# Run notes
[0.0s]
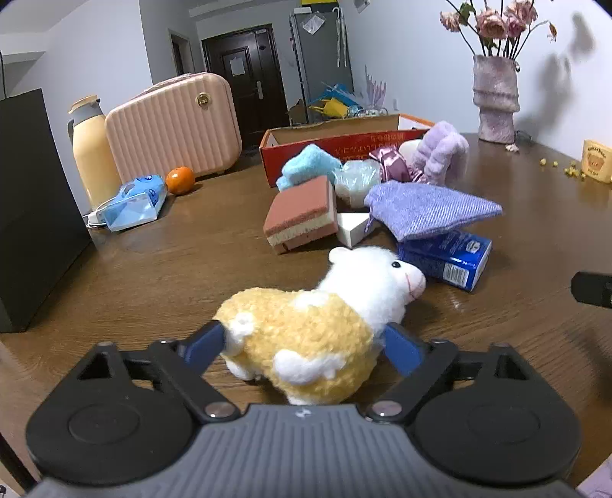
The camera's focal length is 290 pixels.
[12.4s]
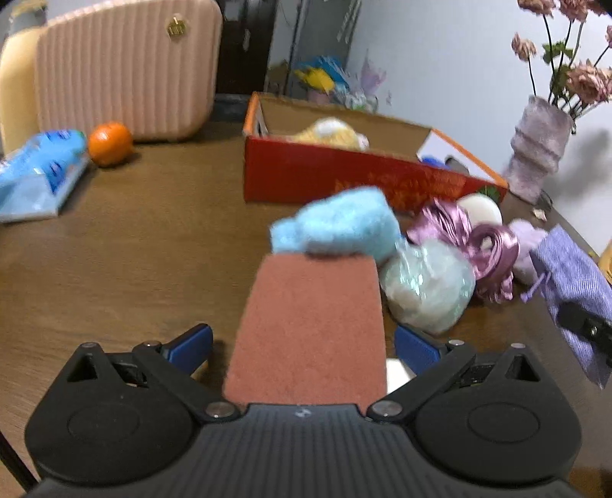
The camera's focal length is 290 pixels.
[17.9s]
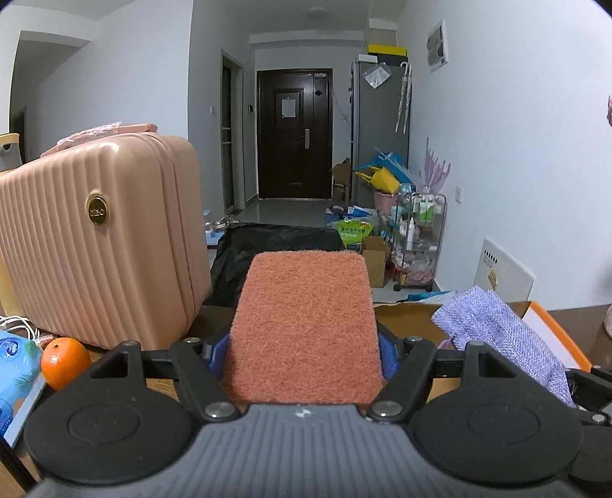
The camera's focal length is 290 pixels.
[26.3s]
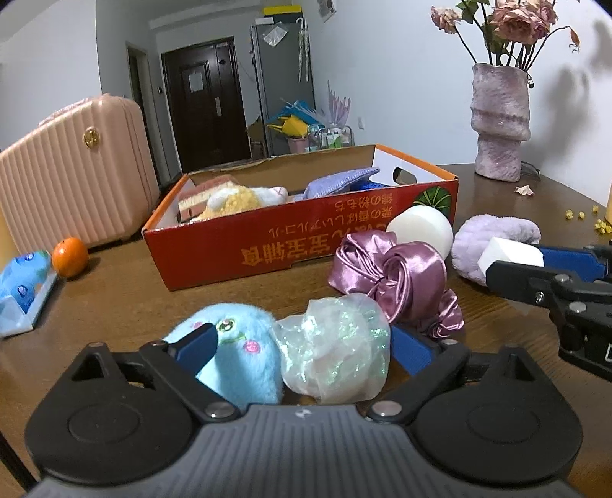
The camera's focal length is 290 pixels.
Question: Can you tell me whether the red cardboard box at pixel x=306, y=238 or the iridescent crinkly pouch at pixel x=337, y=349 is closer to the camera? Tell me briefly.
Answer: Should be the iridescent crinkly pouch.

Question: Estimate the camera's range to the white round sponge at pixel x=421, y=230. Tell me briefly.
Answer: Depth: 22.7 cm.

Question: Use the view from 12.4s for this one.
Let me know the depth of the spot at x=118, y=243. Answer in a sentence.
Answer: Its depth is about 20.4 cm.

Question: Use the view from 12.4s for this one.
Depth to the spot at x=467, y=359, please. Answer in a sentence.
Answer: That's 8.1 cm.

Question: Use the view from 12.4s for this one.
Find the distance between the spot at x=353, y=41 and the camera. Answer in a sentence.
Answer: It's roughly 219.2 cm from the lens.

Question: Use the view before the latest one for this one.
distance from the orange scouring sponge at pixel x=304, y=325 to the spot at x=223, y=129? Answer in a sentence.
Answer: That's roughly 357.3 cm.

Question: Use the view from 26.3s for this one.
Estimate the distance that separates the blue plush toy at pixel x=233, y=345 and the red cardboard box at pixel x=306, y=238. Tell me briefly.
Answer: Around 13.8 cm, point to point.

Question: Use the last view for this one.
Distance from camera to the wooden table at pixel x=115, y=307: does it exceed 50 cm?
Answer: no

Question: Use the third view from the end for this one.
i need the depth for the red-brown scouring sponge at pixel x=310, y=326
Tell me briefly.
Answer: Somewhere near 12.7 cm.

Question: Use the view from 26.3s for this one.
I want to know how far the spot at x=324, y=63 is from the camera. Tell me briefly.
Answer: 204.3 cm, roughly.

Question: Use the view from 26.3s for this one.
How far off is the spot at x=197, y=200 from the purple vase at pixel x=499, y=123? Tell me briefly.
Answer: 53.9 cm or so.

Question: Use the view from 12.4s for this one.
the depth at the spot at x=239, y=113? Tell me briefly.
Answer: Depth: 105.7 cm.

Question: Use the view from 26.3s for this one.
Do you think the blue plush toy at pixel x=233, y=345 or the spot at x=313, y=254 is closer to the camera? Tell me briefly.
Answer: Should be the blue plush toy at pixel x=233, y=345.

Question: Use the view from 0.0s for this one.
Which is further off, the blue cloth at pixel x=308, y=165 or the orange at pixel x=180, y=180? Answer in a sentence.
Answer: The orange is farther.

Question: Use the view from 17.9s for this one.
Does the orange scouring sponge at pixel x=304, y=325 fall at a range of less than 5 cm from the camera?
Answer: no

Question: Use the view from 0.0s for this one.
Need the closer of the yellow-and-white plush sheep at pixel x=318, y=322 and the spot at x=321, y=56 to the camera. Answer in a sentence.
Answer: That would be the yellow-and-white plush sheep at pixel x=318, y=322.

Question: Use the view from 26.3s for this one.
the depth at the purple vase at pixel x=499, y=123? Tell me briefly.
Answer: Roughly 40.9 cm from the viewpoint.

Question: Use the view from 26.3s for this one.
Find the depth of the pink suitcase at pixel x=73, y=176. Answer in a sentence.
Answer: It's 31.4 cm away.

